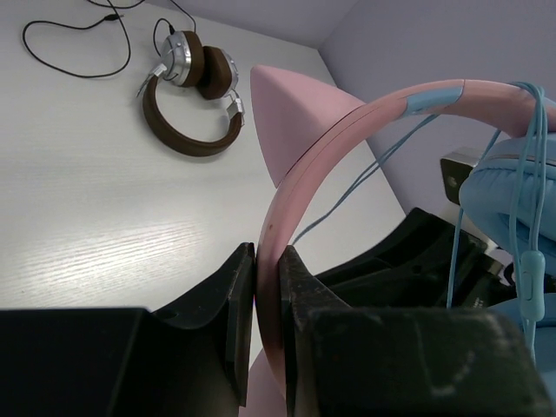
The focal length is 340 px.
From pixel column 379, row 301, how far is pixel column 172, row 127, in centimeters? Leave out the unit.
36.0

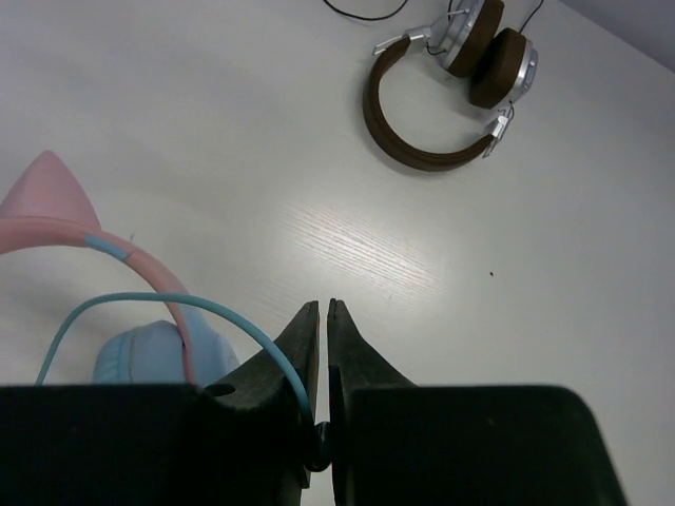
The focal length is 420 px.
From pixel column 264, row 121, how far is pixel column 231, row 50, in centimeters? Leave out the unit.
8.3

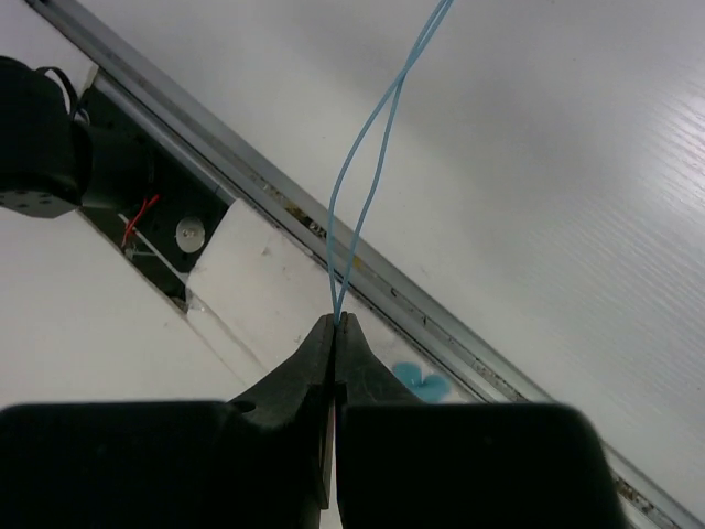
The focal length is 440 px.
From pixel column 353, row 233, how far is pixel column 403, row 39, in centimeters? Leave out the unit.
13.2

